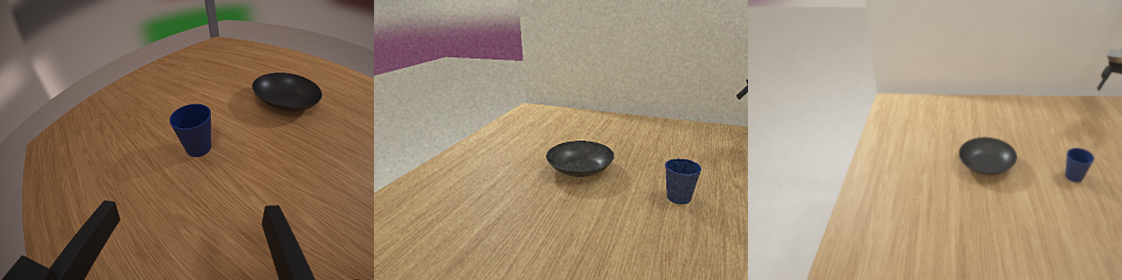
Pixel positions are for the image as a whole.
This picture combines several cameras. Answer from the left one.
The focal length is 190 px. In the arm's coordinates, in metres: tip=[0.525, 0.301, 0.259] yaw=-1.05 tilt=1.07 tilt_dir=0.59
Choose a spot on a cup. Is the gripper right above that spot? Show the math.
Cup: at (196, 135)
Spot straight below the gripper: (221, 266)
Error right in the image ≈ -0.032 m
Error up in the image ≈ 0.196 m
Image right, in the arm's axes = (cos(yaw), sin(yaw)) = (cos(-1.05), sin(-1.05)) = (0.498, -0.867)
Image up, in the arm's axes = (-sin(yaw), cos(yaw)) = (0.867, 0.498)
Move = error right × image right + error up × image up = -0.032 × (0.498, -0.867) + 0.196 × (0.867, 0.498) = (0.154, 0.125) m
Goal = tip + move = (0.525, 0.301) + (0.154, 0.125) = (0.679, 0.426) m
Length of the move = √(0.154² + 0.125²) = 0.198 m
Lined up (within 0.02 m)? 0.198 ≥ 0.02, so no
